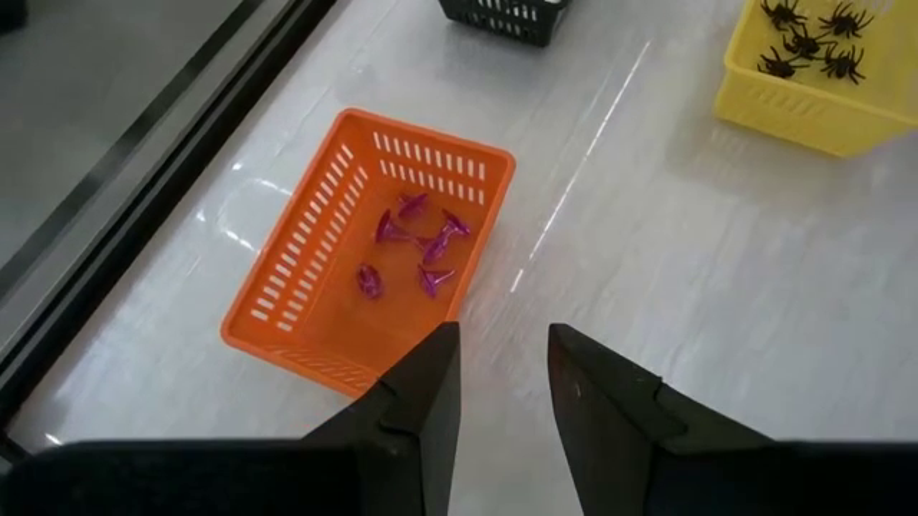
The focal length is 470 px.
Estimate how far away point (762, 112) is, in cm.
29.1
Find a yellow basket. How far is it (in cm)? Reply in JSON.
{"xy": [814, 109], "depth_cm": 26.9}
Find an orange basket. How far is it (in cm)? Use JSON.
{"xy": [304, 321], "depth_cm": 29.2}
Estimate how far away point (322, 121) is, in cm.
35.3
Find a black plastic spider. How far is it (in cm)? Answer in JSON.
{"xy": [846, 22], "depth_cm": 33.2}
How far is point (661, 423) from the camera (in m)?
0.063
